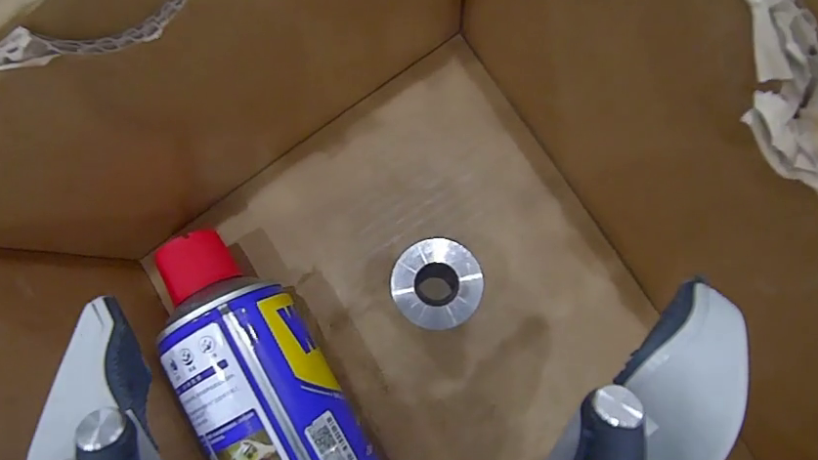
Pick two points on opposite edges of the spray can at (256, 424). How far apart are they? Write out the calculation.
Real span ≈ 6.1 cm
Opposite edges: (206, 452), (338, 381)
Apparent span = √((338 − 206)² + (452 − 381)²) = 150 px
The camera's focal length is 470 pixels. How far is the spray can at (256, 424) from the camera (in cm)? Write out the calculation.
Distance from the camera = focal length × real span ÷ apparent span = 470 × 6.1 ÷ 150 = 19.1 cm
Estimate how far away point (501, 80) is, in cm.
23.2
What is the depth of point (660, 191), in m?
0.162
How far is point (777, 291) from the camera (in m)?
0.133
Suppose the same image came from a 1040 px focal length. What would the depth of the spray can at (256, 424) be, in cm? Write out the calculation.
Distance from the camera = focal length × real span ÷ apparent span = 1040 × 6.1 ÷ 150 = 42.3 cm
